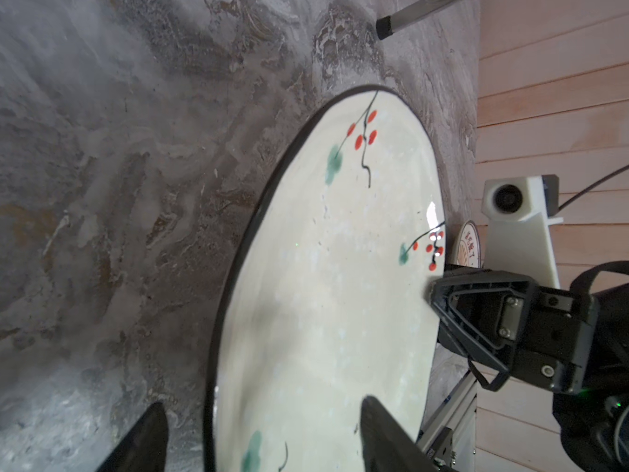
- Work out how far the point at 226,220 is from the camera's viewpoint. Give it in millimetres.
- It's roughly 159 millimetres from the lens.
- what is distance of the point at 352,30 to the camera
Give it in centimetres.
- Approximately 25.6 centimetres.
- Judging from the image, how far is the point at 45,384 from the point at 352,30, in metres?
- The distance is about 0.285 metres.
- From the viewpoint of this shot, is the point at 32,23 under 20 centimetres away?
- Yes.
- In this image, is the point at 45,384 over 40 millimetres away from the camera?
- Yes.
